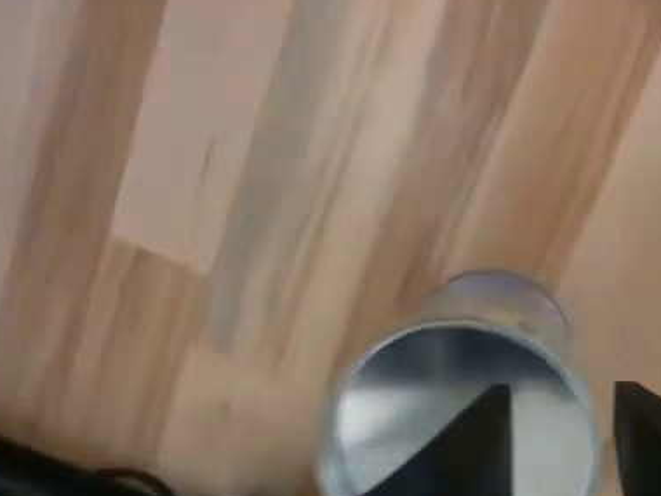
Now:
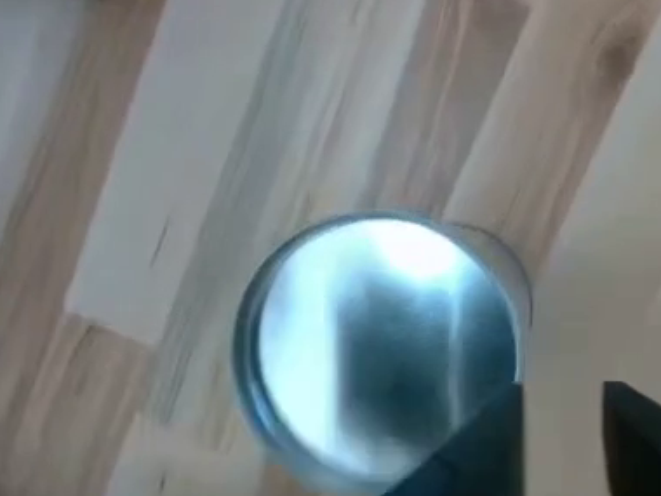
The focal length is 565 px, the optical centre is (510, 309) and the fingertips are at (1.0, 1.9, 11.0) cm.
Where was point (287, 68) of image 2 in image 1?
out of view
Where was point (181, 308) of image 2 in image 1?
[232, 234]
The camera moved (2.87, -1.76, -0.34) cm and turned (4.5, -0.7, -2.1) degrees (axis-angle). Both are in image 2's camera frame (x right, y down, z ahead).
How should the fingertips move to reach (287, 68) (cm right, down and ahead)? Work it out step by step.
In image 1: out of view, so can't triangulate
Depth: about 21.8 cm
Right of the camera = (x - centre x) * depth / focal length = (287 - 510) * 21.8 / 565 = -8.6 cm
Down from the camera = (y - centre y) * depth / focal length = (68 - 309) * 21.8 / 565 = -9.3 cm
Offset = (right, down, depth) - fingertips = (-8.6, -9.3, 21.8) - (1.0, 1.9, 11.0) = (-9.6, -11.2, 10.8) cm
Would closing now pinch that exact spot? no
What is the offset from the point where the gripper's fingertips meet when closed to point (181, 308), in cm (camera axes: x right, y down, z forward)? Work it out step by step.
In image 1: (232, 234)
Lens distortion: small
Without the rotation = (232, 234) rotated by (-4.5, 0.7, 2.1) degrees = (245, 269)
Disparity in x = 245 - 181 = 64 px
Pixels from centre = 245 - 510 = -265 px
Depth = (focal length * move right - pixels from centre * move ahead) / disparity = (565 * 2.87 - (-265) * (-0.34)) / 64 = (1621.55 - 90.1) / 64 = 1531.45 / 64 = 23.9 cm
Right of the camera = (x - centre x) * depth / focal length = (181 - 510) * 23.9 / 565 = -13.9 cm
Down from the camera = (y - centre y) * depth / focal length = (308 - 309) * 23.9 / 565 = 0.0 cm
Offset = (right, down, depth) - fingertips = (-13.9, 0.0, 23.9) - (1.0, 1.9, 11.0) = (-14.9, -1.9, 12.9) cm
Would closing now pinch that exact spot? no
